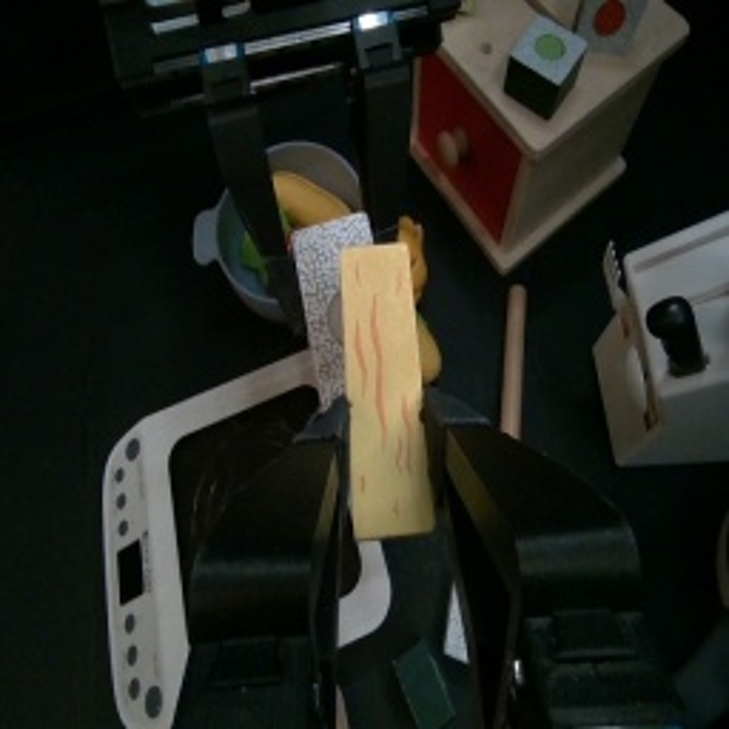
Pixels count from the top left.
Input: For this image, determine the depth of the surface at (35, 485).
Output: 0.322 m
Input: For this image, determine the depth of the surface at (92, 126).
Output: 0.461 m
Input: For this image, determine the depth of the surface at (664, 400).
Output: 0.229 m
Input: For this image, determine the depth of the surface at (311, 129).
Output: 0.442 m
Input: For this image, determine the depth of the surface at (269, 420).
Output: 0.316 m
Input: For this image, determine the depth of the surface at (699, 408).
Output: 0.236 m
